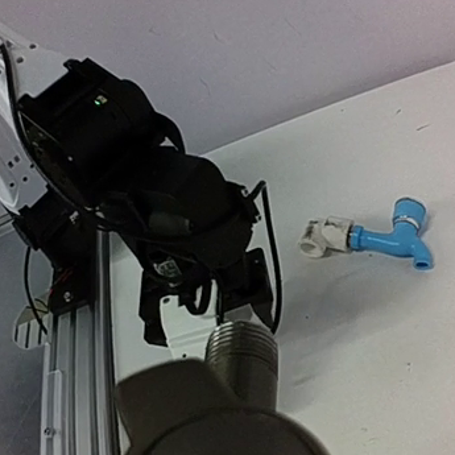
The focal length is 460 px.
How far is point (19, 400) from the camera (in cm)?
51.7
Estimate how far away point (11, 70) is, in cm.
28.4
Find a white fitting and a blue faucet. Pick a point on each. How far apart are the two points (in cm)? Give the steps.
White fitting: pixel (322, 235), depth ≈ 51.4 cm
Blue faucet: pixel (404, 243), depth ≈ 47.7 cm
Difference across the image ≈ 8.7 cm
Depth difference = 51.4 - 47.7 = 3.7 cm
Total distance = √(difference across the image² + depth difference²) = √(8.7² + 3.7²) = 9.5 cm
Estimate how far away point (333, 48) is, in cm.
71.1
